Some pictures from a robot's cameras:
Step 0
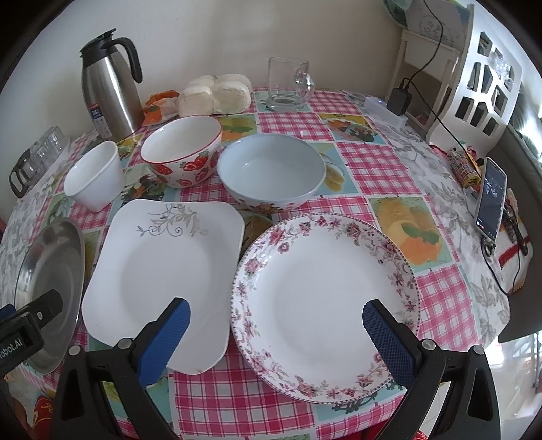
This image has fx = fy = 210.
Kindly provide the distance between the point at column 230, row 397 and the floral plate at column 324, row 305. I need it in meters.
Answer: Approx. 0.125 metres
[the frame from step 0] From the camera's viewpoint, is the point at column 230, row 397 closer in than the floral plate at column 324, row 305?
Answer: Yes
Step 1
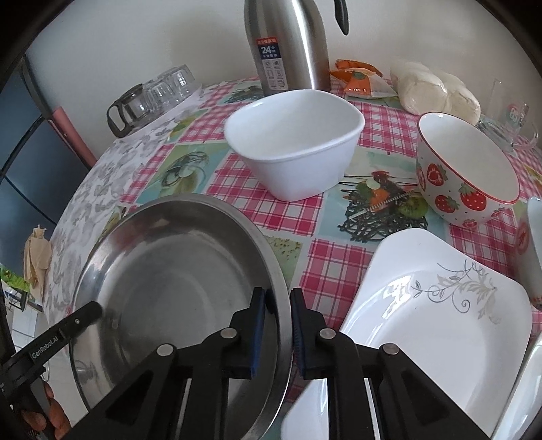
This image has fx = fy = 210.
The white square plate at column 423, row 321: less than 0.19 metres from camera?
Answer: Yes
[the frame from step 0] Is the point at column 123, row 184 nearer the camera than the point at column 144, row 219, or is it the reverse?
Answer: The point at column 144, row 219
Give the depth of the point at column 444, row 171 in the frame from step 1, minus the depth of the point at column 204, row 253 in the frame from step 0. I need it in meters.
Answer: -0.102 metres
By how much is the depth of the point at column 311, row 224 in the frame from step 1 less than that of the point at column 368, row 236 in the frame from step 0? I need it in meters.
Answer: 0.038 metres
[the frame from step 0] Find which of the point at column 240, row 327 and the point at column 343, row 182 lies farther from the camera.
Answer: The point at column 343, row 182
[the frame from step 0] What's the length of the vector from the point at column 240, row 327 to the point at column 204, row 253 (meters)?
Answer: Approx. 0.087 metres
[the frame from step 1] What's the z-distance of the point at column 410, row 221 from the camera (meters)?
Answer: Approx. 0.150 metres
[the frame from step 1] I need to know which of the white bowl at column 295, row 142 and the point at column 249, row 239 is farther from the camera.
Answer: The white bowl at column 295, row 142
